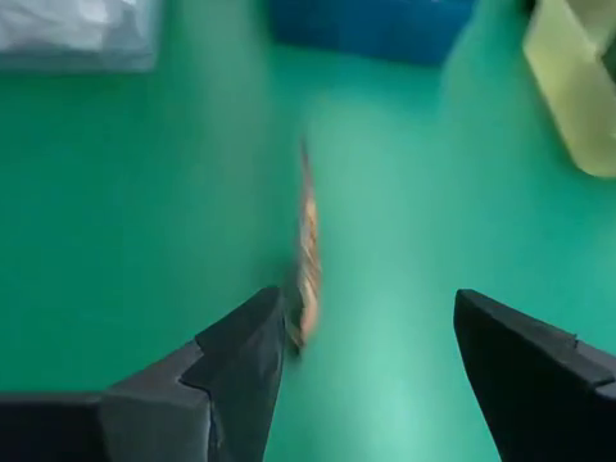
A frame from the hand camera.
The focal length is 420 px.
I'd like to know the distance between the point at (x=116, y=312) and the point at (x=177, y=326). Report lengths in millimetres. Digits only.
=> 40
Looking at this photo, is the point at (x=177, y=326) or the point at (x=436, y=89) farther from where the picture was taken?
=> point at (x=436, y=89)
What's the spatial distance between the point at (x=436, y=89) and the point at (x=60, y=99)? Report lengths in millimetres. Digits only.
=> 320
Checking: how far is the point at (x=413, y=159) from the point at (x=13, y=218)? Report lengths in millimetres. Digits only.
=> 292
